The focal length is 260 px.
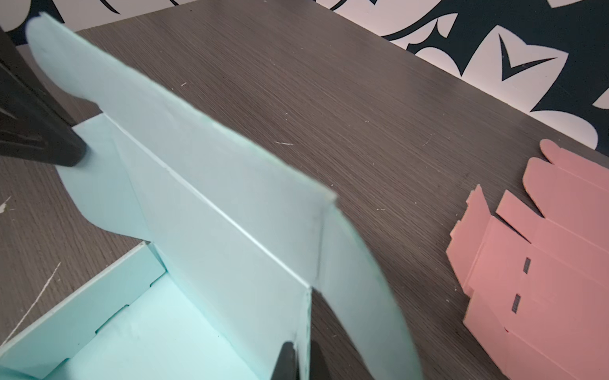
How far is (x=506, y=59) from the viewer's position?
0.44m

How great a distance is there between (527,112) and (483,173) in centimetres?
21.3

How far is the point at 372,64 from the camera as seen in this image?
1.533 feet

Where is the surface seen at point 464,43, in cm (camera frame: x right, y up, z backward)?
(27.5, 23.5, -47.0)

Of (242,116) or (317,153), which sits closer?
(317,153)

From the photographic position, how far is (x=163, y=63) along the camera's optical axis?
42.6cm

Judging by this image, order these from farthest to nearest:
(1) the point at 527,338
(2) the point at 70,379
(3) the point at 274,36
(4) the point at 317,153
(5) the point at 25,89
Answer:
(3) the point at 274,36 > (4) the point at 317,153 > (1) the point at 527,338 > (2) the point at 70,379 > (5) the point at 25,89

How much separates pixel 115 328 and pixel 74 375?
0.03 m

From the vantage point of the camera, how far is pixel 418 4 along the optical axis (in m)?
0.50

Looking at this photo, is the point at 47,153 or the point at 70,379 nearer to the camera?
the point at 47,153

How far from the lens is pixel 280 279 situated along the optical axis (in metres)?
0.09

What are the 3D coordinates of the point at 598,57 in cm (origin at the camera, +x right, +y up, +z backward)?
(39.3, 16.5, -36.9)

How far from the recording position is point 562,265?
10.17 inches

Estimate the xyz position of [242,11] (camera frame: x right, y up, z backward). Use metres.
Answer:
(-0.127, 0.343, -0.559)

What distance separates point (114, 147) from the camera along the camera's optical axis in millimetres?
148

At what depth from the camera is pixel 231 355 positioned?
190mm

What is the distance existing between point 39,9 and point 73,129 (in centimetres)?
55.5

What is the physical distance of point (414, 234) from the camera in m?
0.27

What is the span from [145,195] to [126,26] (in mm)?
499

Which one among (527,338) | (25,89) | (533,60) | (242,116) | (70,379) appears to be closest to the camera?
(25,89)

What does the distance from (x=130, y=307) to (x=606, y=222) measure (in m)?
0.48

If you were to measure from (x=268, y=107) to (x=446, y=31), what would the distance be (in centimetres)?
35.4

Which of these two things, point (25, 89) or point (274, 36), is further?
point (274, 36)
